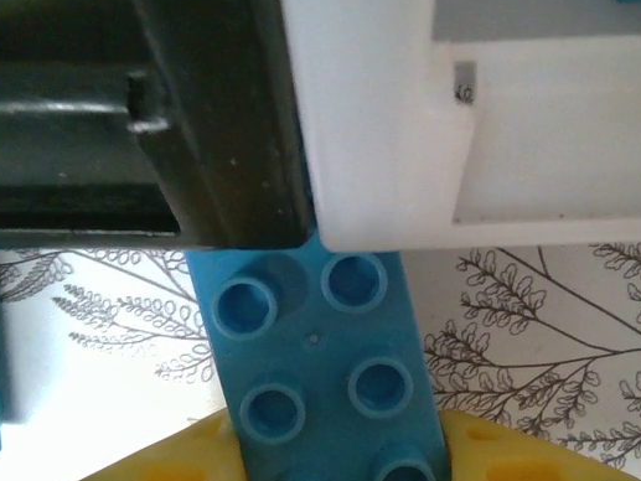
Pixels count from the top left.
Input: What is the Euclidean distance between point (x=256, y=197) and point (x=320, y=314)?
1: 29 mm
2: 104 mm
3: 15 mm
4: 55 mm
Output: 1
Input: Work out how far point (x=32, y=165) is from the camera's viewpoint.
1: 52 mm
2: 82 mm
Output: 1
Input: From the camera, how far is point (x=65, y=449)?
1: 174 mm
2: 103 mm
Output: 2
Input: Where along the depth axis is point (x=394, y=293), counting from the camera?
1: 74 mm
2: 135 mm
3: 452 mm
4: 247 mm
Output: 1
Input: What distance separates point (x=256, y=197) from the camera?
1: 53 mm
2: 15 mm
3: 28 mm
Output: 1
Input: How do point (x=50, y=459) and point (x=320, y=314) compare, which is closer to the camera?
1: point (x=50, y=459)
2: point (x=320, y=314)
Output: 2
